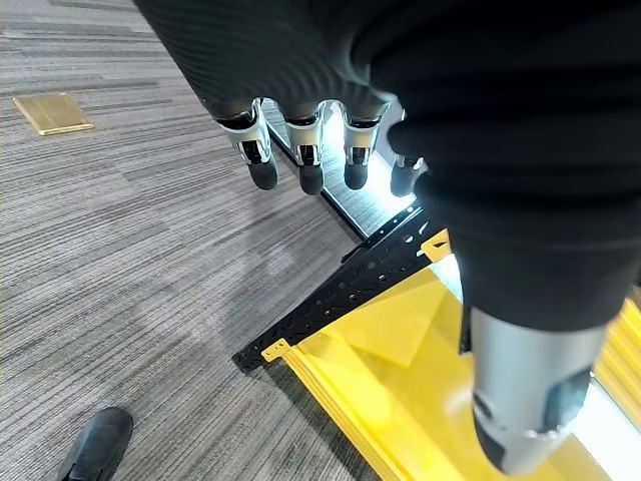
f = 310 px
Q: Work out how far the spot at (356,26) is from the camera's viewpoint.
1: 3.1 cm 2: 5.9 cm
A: 2
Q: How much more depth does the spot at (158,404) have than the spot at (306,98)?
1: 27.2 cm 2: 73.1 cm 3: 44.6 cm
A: 3
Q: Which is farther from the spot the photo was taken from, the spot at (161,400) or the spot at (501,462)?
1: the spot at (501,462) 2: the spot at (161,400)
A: 2
